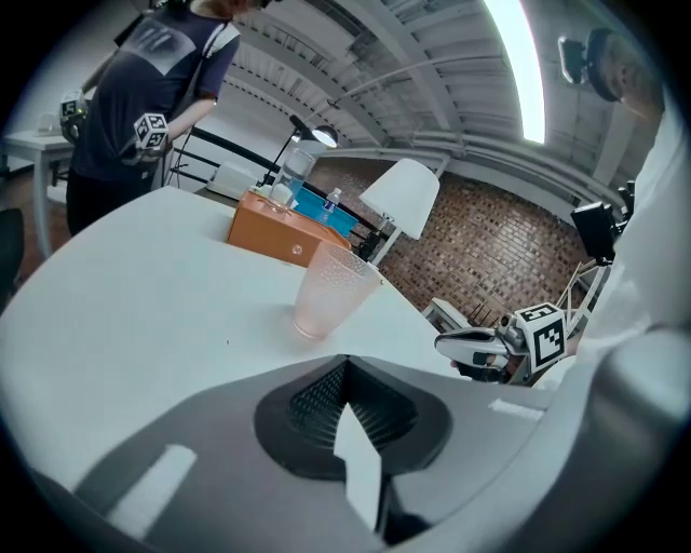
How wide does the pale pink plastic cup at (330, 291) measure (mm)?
62 millimeters
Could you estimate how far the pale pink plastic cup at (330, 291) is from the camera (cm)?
15.1 centimeters
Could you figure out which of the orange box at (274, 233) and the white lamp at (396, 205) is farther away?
The white lamp
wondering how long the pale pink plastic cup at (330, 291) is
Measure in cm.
11.4 centimeters
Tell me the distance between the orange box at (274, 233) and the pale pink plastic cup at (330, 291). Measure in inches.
7.3 inches
